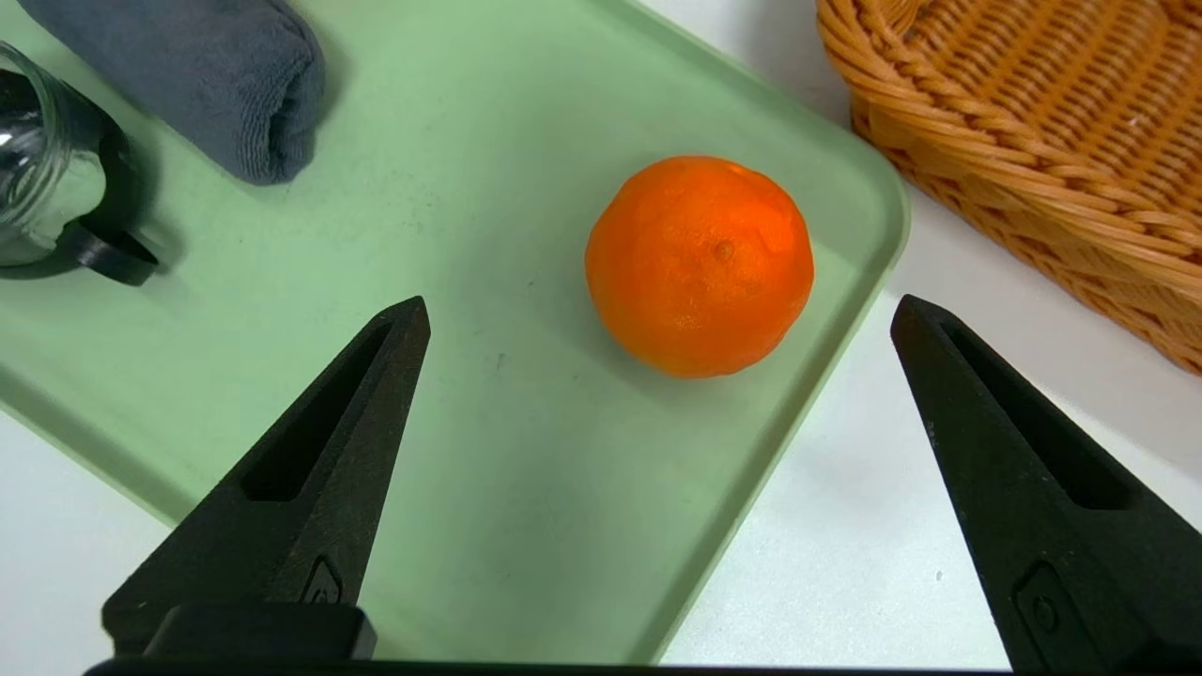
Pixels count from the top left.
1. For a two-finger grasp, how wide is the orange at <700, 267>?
About 67 mm
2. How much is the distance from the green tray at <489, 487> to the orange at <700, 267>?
About 120 mm
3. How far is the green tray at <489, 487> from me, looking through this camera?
About 231 mm
